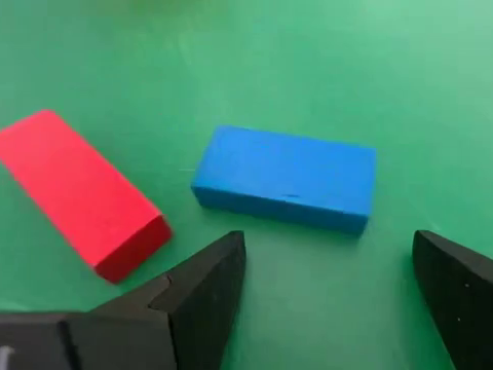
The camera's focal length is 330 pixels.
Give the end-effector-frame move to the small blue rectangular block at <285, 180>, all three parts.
left: 1.4 centimeters, up: 1.9 centimeters, forward: 0.9 centimeters

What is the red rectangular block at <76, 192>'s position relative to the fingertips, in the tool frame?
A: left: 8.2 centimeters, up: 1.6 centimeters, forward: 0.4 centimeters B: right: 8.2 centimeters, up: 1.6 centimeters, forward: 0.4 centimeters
A: left: 8.2 centimeters, up: 1.6 centimeters, forward: 0.4 centimeters

